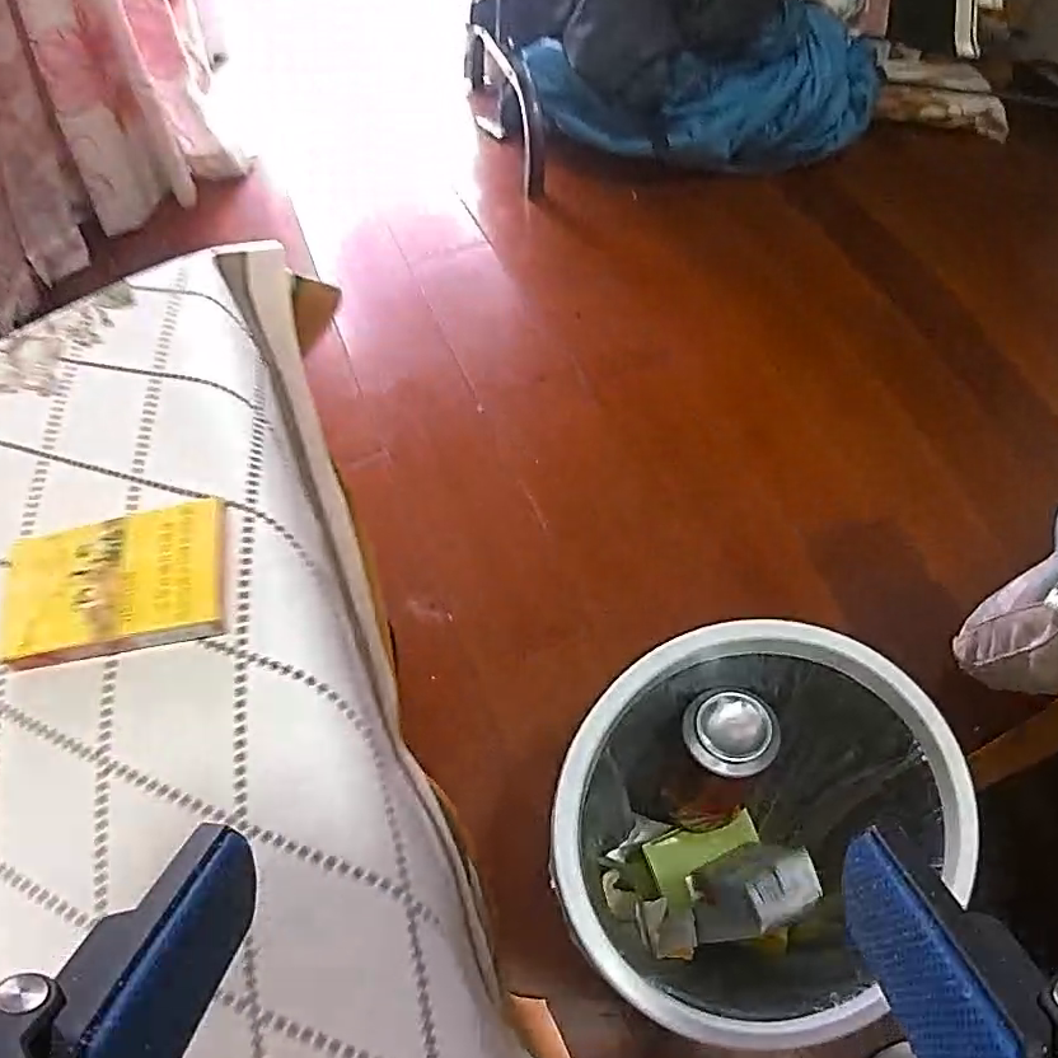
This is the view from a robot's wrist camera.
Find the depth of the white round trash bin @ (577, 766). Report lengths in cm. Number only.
40.9

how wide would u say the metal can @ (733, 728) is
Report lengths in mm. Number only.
53

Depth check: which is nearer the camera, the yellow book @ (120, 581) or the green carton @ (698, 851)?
yellow book

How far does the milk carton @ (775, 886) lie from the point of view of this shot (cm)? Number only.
48.5

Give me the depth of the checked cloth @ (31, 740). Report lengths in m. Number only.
0.247

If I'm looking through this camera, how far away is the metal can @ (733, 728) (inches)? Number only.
18.1

